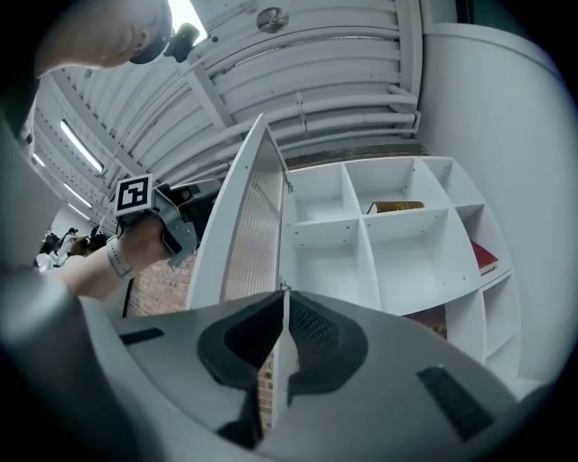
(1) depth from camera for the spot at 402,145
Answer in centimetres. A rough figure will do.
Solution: 96 centimetres
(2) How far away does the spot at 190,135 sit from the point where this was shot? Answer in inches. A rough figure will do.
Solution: 49 inches
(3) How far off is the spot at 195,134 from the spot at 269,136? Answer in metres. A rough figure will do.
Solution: 1.54 metres
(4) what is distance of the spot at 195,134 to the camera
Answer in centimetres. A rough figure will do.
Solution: 126 centimetres
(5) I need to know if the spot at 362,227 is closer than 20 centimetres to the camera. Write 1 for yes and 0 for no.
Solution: 0
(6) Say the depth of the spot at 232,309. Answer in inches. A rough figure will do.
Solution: 3 inches
